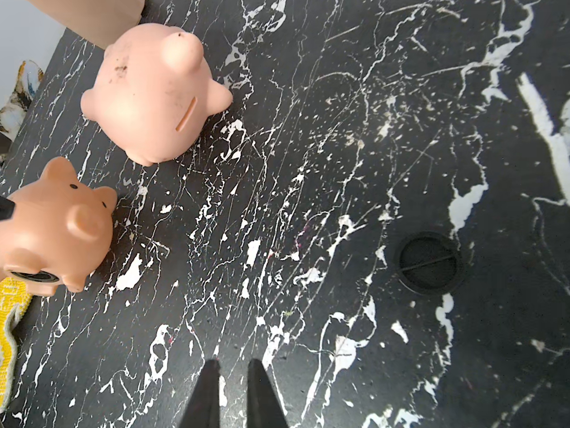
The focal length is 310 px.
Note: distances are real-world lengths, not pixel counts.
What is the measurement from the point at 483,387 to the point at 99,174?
408 mm

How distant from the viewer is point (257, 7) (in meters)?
0.324

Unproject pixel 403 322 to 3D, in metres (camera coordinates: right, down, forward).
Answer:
(0.068, 0.060, 0.199)

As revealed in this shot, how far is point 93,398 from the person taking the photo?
27.3cm

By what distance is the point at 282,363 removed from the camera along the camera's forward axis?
0.218 meters

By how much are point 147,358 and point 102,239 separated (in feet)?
0.381

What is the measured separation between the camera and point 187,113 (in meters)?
0.247

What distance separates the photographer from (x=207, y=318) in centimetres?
24.9

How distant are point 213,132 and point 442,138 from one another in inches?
7.73

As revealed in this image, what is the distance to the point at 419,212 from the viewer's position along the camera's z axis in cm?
21.2

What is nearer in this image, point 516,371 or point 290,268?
point 516,371

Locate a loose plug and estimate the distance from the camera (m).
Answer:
(429,266), 0.201 m

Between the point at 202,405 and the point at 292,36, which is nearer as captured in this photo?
the point at 202,405

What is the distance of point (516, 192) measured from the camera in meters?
0.197

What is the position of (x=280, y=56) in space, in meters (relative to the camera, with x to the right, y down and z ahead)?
(-0.007, -0.143, 0.293)

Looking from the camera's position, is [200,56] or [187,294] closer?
[200,56]

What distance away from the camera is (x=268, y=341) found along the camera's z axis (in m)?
0.225

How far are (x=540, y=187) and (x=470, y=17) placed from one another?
12.1 cm
